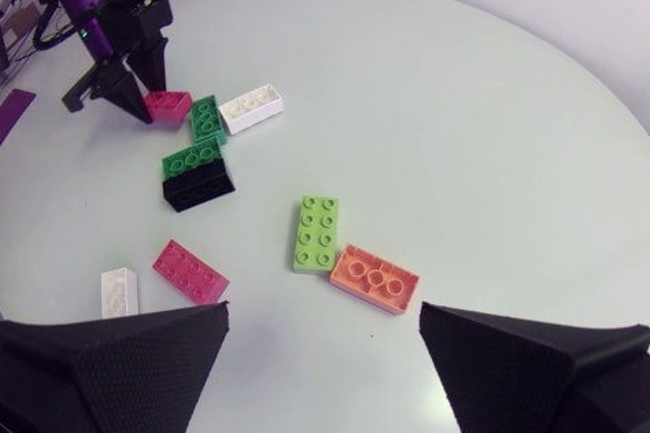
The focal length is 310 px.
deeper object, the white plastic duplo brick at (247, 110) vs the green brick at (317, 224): The white plastic duplo brick
